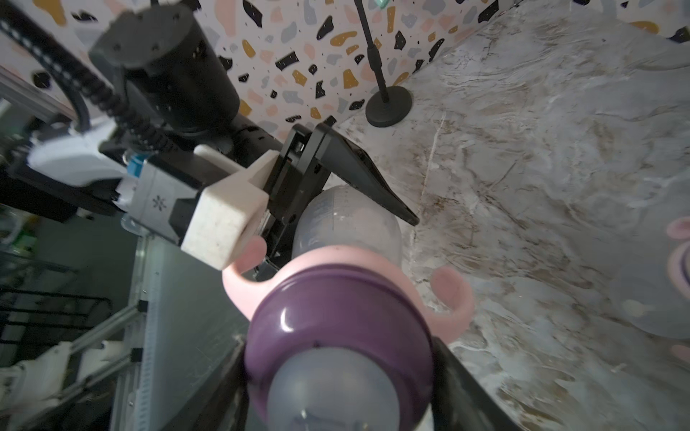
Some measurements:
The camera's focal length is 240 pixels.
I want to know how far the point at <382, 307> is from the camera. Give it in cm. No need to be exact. approximately 8 cm
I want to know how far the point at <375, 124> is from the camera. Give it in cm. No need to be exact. approximately 59 cm
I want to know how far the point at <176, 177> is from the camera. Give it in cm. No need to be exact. approximately 10 cm
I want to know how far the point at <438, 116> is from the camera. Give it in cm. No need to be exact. approximately 54 cm
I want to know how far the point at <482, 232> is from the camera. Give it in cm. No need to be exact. approximately 41 cm
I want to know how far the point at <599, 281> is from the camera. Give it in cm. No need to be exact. approximately 32 cm
